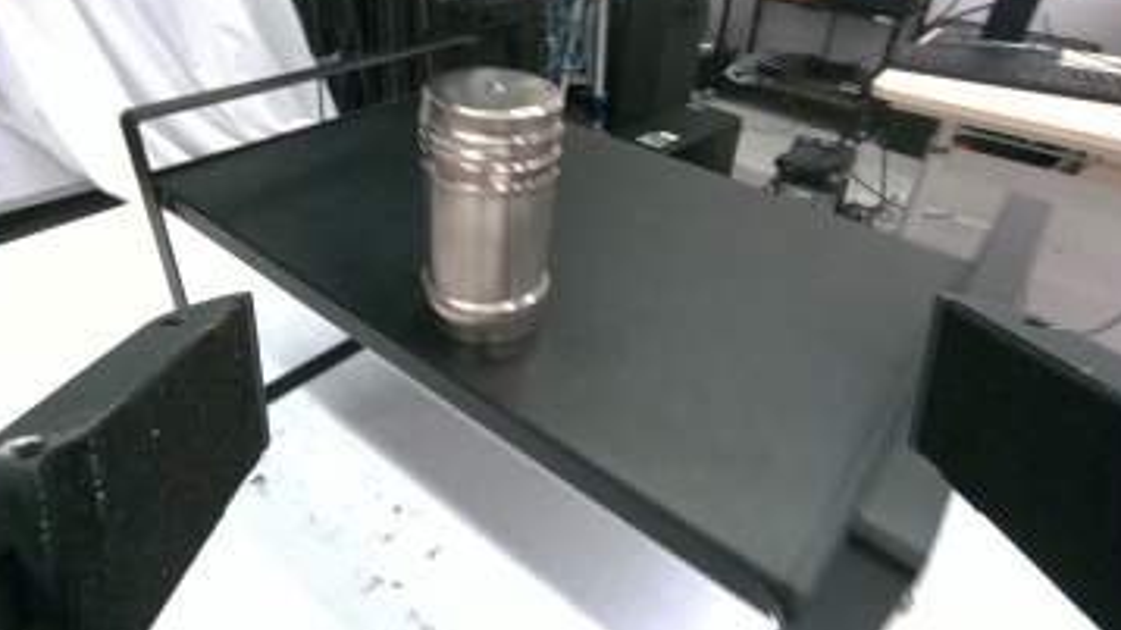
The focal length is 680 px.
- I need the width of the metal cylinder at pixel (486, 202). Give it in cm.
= 3.7
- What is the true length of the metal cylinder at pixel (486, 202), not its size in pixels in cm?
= 8.9
